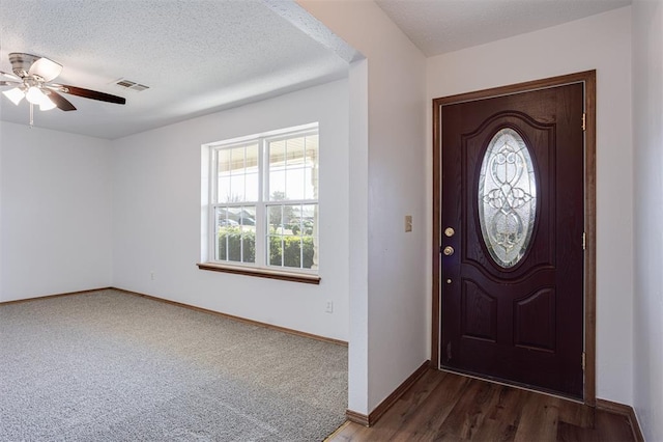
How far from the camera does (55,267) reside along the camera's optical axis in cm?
568

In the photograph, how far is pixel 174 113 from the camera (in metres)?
4.71

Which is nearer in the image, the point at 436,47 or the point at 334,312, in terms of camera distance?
the point at 436,47

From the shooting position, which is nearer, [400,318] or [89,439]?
[89,439]

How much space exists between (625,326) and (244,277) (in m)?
3.50

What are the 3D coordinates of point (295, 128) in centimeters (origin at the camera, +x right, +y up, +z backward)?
(-38, 99, -395)

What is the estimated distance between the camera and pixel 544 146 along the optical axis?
2537mm

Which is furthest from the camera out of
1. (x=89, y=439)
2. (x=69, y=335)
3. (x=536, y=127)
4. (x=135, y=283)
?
(x=135, y=283)

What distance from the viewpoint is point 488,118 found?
273 centimetres

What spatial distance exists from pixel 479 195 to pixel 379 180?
36.8 inches

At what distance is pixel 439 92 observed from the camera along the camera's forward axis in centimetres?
292

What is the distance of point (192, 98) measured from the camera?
13.5 ft

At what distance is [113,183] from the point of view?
20.7 feet

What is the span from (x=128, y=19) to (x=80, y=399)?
256cm

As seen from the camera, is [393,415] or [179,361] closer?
[393,415]

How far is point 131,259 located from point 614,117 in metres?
6.32

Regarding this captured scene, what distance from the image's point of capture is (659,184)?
1554 mm

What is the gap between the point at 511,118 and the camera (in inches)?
104

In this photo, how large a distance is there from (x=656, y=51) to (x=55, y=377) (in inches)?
165

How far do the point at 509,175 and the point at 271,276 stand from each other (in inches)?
101

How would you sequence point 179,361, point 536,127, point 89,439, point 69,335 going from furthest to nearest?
point 69,335
point 179,361
point 536,127
point 89,439

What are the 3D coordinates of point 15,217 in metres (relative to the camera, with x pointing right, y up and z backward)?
(-4.53, 0.05, -5.29)

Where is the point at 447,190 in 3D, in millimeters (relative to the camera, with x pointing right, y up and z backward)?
(909, 240, -2904)
